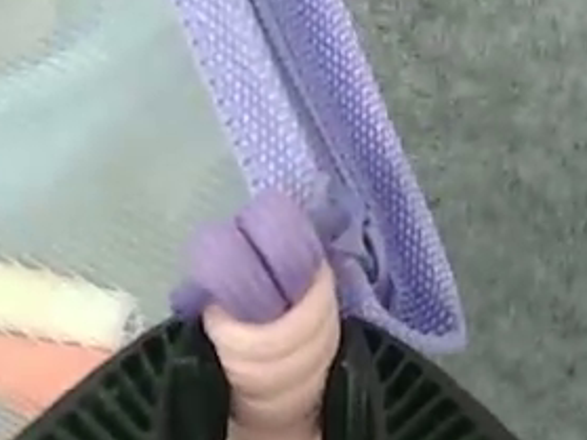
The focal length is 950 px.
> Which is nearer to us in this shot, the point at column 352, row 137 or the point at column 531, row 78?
The point at column 352, row 137.
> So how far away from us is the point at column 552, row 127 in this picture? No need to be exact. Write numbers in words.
Thirty-one centimetres.
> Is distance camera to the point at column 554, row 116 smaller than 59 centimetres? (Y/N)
Y.
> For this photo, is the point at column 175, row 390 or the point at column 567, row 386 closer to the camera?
The point at column 175, row 390.
